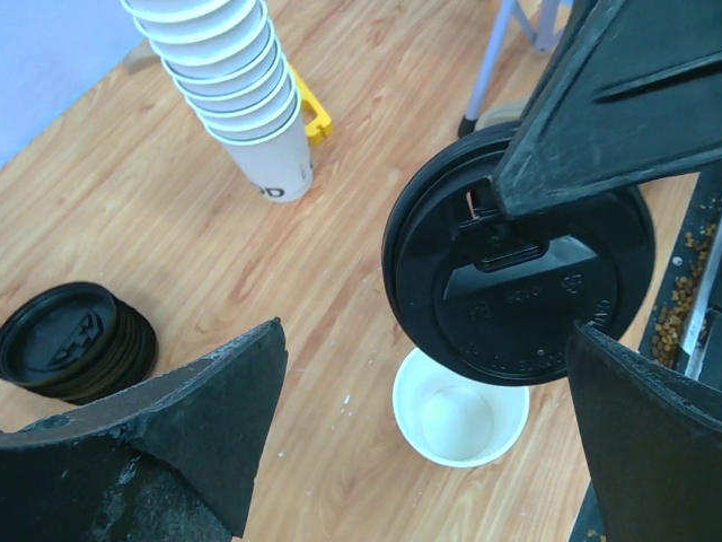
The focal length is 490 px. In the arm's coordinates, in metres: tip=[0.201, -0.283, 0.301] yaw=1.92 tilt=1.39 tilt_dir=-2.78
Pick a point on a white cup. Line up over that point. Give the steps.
White cup: pixel (459, 417)
Going straight down, the gripper lands at: (427, 345)
Gap right in the picture ≈ 0.012 m
Gap up in the picture ≈ 0.036 m, after correcting for the viewing angle (in raw pixels, the point is below the landing spot)
Picture right, in the arm's axes = (cos(yaw), sin(yaw)) = (cos(1.92), sin(1.92)) = (-0.342, 0.940)
Picture up, in the arm's axes = (-sin(yaw), cos(yaw)) = (-0.940, -0.342)
Move = gap right × picture right + gap up × picture up = 0.012 × (-0.342, 0.940) + 0.036 × (-0.940, -0.342) = (-0.038, -0.001) m
Target = tip + move = (0.201, -0.283) + (-0.038, -0.001) = (0.163, -0.284) m
Distance to move = √((-0.038)² + (-0.001)²) = 0.038 m
Lined up before moving (within 0.02 m)? 0.038 ≥ 0.02, so no
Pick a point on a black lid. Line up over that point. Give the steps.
Black lid: pixel (75, 343)
Going straight down, the gripper lands at: (427, 345)
Gap right in the picture ≈ -0.291 m
Gap up in the picture ≈ 0.075 m
Picture right, in the arm's axes = (cos(yaw), sin(yaw)) = (cos(1.92), sin(1.92)) = (-0.342, 0.940)
Picture up, in the arm's axes = (-sin(yaw), cos(yaw)) = (-0.940, -0.342)
Move = gap right × picture right + gap up × picture up = -0.291 × (-0.342, 0.940) + 0.075 × (-0.940, -0.342) = (0.029, -0.299) m
Target = tip + move = (0.201, -0.283) + (0.029, -0.299) = (0.230, -0.582) m
Distance to move = √(0.029² + (-0.299)²) = 0.300 m
Lined up before moving (within 0.02 m)? 0.300 ≥ 0.02, so no
